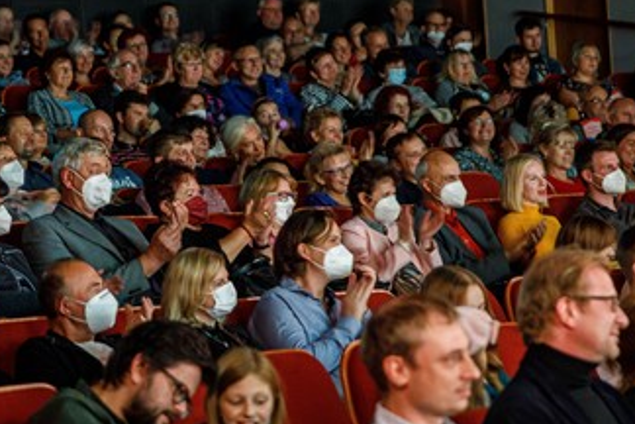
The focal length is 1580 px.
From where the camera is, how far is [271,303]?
145 inches

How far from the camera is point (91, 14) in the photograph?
8.66 metres

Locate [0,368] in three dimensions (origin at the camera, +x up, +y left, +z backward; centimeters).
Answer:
(-32, 65, -324)

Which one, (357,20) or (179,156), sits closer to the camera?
(179,156)

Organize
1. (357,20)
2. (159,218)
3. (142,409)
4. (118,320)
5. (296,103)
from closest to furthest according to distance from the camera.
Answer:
(142,409) < (118,320) < (159,218) < (296,103) < (357,20)

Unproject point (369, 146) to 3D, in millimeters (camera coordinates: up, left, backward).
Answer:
(255, -201, -6156)

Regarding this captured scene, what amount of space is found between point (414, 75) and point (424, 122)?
1.23m

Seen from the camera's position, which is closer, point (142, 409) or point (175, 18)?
point (142, 409)

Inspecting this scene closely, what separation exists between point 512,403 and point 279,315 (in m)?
1.20

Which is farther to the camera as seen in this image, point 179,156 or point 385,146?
point 385,146

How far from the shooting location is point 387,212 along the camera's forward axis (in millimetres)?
4559

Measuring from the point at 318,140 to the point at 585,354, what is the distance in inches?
134

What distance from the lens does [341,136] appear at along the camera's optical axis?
604 cm

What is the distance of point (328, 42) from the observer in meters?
8.44

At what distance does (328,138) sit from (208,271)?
2.51m

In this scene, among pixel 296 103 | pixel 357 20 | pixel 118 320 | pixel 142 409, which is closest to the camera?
pixel 142 409

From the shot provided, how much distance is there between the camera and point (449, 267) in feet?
10.7

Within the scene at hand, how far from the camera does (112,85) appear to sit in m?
6.76

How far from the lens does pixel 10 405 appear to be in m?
2.63

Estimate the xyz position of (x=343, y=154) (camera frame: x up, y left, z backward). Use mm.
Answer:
(187, -85, -5114)

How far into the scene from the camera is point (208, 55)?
24.8 ft

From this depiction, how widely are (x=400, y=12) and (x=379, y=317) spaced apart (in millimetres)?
6847

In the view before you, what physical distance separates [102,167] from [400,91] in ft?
9.36
